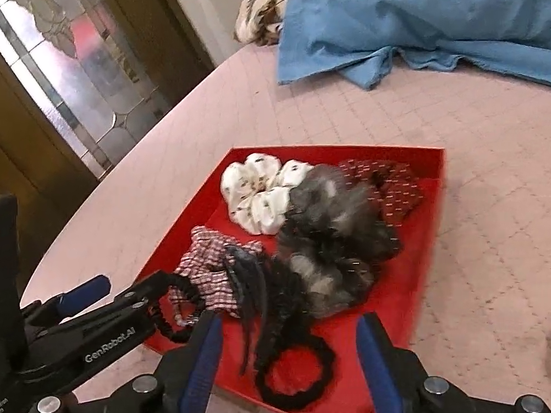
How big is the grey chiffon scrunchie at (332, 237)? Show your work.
Real size ~ 9.3 cm
Edge pixels: (303, 179), (367, 295)
Apparent size = sqrt((367 - 303)**2 + (295 - 179)**2) = 132 px
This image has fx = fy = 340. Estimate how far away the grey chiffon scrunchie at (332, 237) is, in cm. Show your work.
Distance from the camera = focal length * real size / apparent size = 340 * 9.3 / 132 = 24.0 cm
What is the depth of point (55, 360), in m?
0.121
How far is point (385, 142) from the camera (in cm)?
34.9
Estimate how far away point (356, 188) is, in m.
0.206
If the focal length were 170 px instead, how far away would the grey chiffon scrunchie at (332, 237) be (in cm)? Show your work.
Distance from the camera = focal length * real size / apparent size = 170 * 9.3 / 132 = 12.0 cm
